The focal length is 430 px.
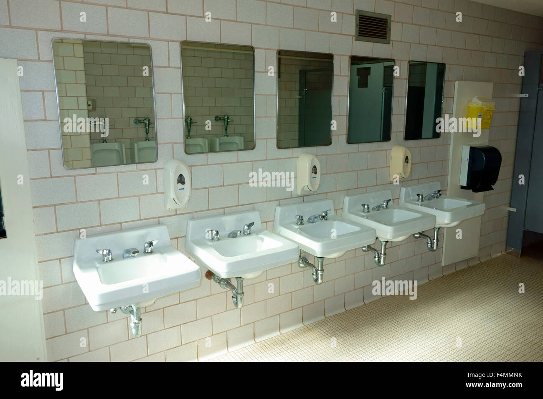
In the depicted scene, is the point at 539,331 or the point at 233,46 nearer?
the point at 233,46

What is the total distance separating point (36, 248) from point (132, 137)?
0.74 m

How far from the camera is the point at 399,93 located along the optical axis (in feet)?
11.5

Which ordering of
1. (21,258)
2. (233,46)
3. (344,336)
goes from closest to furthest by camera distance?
1. (21,258)
2. (233,46)
3. (344,336)

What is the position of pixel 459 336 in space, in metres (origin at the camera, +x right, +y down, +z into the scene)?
(1.36, 0.99, 3.12)

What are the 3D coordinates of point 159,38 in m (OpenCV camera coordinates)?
(-0.61, -0.88, 2.34)

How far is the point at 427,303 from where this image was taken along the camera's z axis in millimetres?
3656

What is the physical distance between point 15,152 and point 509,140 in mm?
4524

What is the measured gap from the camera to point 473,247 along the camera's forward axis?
443 centimetres

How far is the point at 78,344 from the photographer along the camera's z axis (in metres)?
2.33

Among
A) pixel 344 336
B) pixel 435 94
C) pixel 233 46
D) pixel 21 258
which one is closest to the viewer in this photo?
pixel 21 258

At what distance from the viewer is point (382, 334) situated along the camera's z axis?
3156 millimetres

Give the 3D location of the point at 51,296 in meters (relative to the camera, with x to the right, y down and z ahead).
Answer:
(-1.13, 0.50, 2.22)

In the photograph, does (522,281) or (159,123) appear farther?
(522,281)

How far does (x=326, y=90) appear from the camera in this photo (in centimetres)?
306

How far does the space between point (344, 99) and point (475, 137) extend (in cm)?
172

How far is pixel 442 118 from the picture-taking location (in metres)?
3.89

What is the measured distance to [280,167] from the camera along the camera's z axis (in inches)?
115

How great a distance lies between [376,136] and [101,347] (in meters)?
2.44

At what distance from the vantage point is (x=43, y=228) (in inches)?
84.9

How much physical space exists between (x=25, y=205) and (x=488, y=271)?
4159 millimetres

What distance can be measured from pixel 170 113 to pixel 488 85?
3194 millimetres
